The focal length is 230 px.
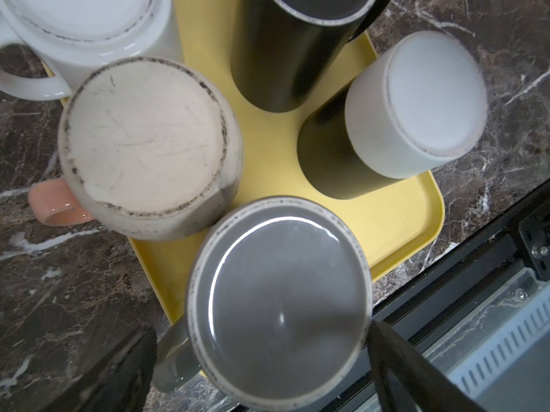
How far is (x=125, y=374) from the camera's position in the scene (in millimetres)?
71

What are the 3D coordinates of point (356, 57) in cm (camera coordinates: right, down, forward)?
(8.3, -14.2, 24.0)

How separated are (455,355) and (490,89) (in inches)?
11.19

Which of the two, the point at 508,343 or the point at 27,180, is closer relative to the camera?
the point at 27,180

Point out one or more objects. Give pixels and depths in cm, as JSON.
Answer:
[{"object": "upright grey-lined yellow ceramic mug", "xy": [277, 278], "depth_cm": 9.0}]

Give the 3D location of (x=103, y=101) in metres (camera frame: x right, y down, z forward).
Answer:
(-0.073, -0.042, 0.094)

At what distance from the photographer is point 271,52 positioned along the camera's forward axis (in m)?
0.146

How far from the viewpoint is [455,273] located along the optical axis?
257 mm

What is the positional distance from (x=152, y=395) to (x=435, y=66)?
28.0 cm

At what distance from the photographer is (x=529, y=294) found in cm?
27.0

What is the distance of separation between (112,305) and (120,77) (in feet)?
0.514

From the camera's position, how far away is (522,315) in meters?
0.266

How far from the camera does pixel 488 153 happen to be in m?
0.280

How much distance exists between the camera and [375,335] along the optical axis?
91 mm

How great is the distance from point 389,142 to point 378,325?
3.47 inches

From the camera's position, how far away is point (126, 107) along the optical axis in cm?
9.6

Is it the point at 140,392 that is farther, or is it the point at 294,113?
the point at 294,113

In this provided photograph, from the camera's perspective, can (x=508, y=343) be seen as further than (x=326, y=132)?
Yes
